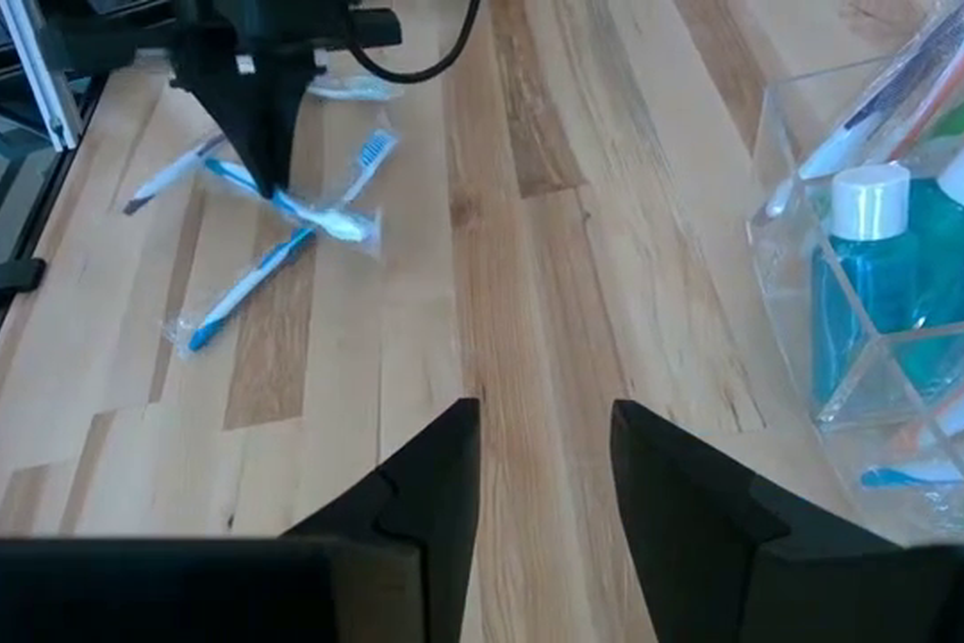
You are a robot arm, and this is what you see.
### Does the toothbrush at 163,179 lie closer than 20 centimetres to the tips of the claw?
no

